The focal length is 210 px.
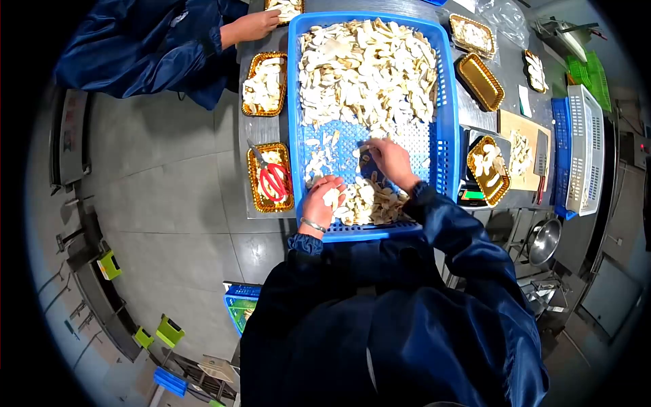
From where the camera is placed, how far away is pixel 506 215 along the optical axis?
138.0 centimetres

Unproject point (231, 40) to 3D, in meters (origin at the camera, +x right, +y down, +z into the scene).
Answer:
(-0.260, -0.388, 0.328)

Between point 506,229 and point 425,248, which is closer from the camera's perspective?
point 425,248

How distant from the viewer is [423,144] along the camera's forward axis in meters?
0.547

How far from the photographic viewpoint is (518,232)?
1.397 m

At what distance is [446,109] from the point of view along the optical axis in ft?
1.535

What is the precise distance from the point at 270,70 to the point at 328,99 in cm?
19.3

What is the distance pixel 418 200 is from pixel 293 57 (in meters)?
0.423

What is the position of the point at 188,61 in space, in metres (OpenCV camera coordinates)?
(-0.317, -0.296, 0.268)

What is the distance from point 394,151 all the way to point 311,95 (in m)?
0.237

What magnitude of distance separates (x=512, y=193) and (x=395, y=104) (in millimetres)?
566

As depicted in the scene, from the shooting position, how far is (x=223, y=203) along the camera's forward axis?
1.307 metres

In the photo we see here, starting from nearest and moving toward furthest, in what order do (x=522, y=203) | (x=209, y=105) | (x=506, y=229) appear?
(x=209, y=105) → (x=522, y=203) → (x=506, y=229)

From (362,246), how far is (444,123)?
0.394 m

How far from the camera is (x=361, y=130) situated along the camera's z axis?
1.740ft

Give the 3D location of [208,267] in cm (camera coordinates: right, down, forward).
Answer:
(-109.1, 53.1, 141.0)

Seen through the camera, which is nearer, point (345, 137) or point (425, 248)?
point (425, 248)

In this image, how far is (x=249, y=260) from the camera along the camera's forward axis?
4.541 feet

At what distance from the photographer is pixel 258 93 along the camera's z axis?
0.472 metres

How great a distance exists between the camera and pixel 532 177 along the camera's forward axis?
1.843 ft

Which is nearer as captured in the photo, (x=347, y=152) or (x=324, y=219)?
(x=324, y=219)

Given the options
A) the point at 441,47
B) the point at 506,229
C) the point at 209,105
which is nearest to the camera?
the point at 441,47

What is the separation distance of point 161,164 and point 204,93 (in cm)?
121.9
